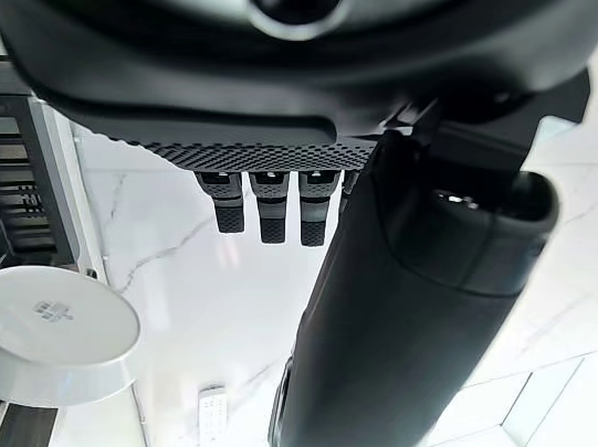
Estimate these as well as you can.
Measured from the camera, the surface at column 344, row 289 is 2.8in away.
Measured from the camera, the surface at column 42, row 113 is 15.9in away.
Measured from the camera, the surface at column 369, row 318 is 2.7in away.
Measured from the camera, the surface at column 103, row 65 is 2.1in away.
